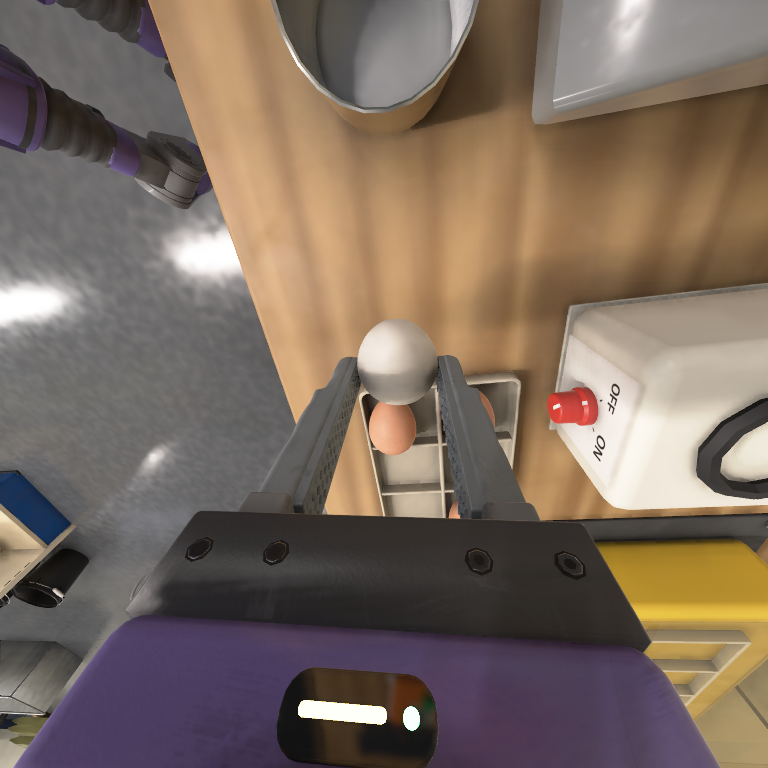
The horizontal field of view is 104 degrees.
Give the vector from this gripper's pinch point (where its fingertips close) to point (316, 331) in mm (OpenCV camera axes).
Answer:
(-66, -37, 86)

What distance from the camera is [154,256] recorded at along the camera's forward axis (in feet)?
3.551

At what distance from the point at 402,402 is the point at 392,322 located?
42mm

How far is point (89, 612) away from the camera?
8.544 ft

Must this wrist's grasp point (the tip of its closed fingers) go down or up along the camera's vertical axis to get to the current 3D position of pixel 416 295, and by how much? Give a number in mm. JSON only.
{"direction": "up", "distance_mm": 62}

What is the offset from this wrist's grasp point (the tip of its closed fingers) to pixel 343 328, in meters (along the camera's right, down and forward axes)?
(-0.042, -0.039, 0.083)

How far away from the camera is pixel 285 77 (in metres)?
0.176

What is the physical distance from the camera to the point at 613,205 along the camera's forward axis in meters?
0.197

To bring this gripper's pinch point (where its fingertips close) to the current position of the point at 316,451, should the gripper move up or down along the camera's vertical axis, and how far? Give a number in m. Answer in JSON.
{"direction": "down", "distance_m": 0.030}

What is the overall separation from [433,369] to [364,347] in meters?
0.035

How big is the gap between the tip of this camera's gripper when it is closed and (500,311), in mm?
120

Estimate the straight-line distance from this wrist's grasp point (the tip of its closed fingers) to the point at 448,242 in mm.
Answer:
112

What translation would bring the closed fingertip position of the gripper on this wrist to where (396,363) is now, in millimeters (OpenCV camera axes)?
(-2, -1, -37)

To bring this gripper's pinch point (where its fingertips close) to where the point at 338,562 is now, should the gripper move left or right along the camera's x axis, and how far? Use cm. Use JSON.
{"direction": "left", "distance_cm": 1.6}

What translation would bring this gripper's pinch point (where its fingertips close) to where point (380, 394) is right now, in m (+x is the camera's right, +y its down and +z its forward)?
(-0.010, 0.013, -0.020)

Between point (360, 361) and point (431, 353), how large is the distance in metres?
0.035

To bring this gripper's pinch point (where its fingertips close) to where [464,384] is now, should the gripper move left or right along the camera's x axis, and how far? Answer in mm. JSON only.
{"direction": "right", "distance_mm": 27}

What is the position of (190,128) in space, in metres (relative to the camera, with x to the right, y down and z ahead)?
(-0.582, -0.768, 0.893)

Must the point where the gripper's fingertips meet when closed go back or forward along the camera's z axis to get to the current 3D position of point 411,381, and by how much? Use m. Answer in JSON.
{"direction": "back", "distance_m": 0.030}

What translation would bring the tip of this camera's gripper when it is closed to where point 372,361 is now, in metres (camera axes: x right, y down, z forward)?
(-0.013, -0.002, -0.032)
